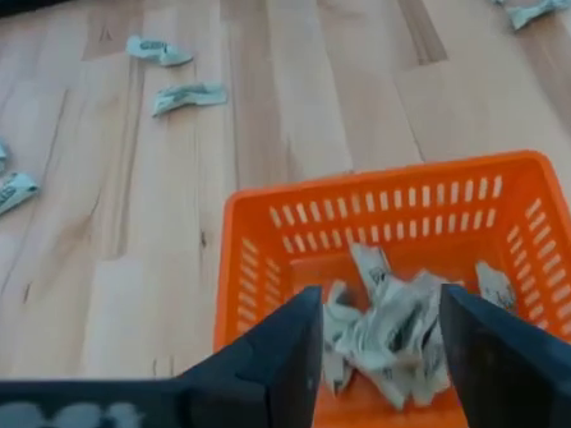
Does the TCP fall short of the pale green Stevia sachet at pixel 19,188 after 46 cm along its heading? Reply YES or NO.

NO

